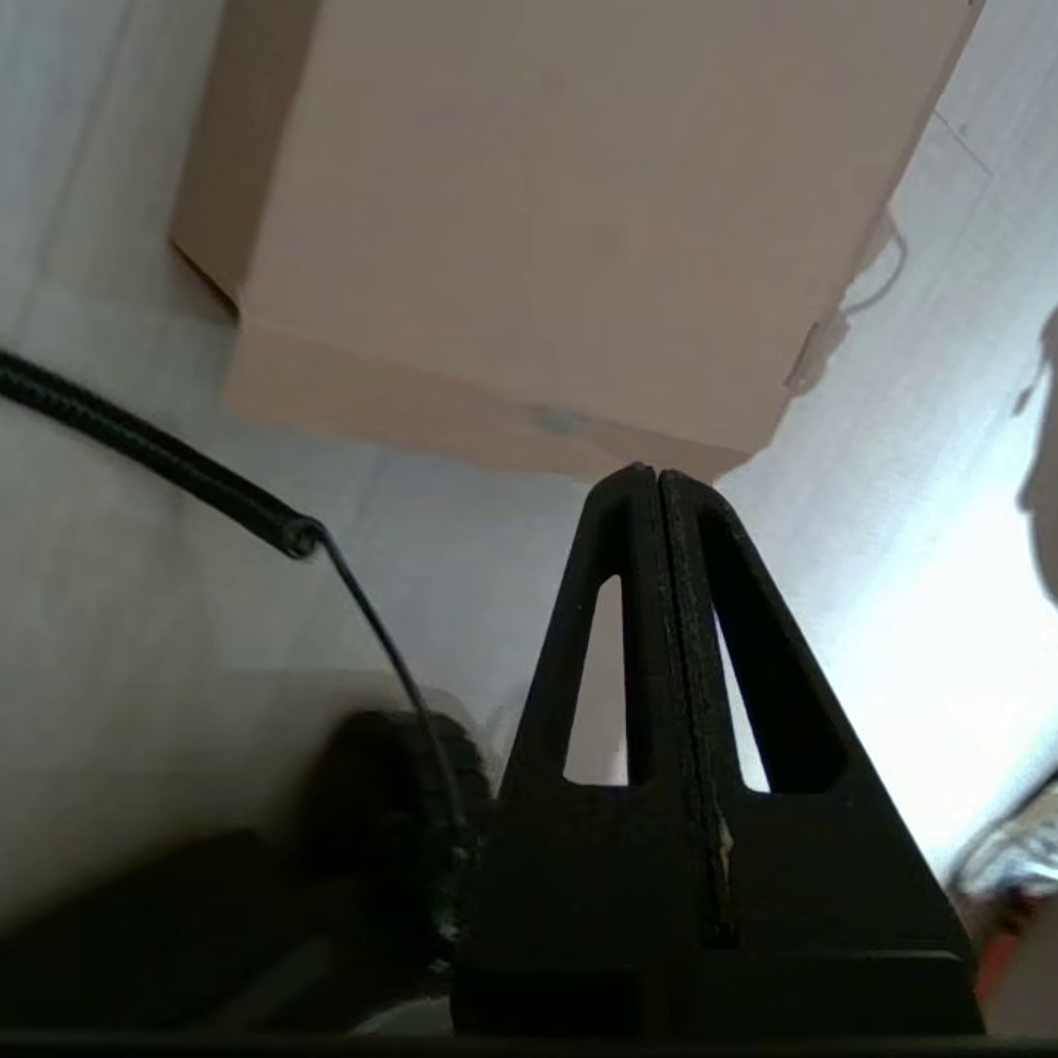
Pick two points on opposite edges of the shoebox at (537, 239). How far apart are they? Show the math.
Real size: about 36.9 cm
Edges: (172, 239), (873, 239)
Size in the image = 873 - 172 = 701 px
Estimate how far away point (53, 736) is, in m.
0.573
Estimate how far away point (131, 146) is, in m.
0.464
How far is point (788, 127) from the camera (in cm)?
47.0
